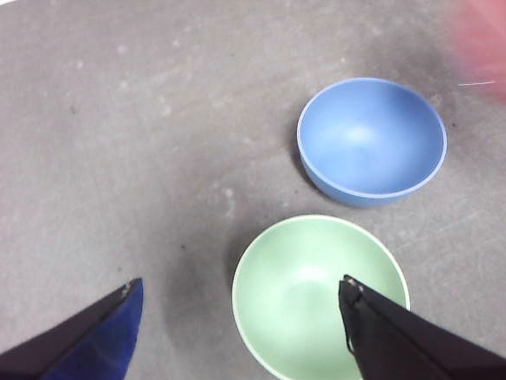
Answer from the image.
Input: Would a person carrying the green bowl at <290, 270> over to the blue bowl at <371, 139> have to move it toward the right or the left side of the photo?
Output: right
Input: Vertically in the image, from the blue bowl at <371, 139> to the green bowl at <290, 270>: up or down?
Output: down
